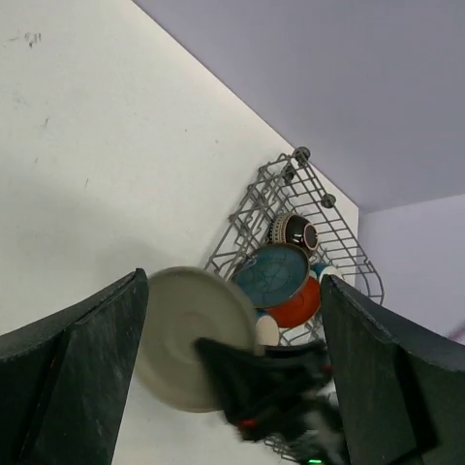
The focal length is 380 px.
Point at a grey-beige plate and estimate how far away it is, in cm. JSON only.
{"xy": [193, 304], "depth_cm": 36.0}
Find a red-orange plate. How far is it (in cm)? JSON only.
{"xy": [300, 309], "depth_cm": 63.4}
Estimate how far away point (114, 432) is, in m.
0.115
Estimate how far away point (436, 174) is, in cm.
88.3
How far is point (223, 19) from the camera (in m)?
0.599
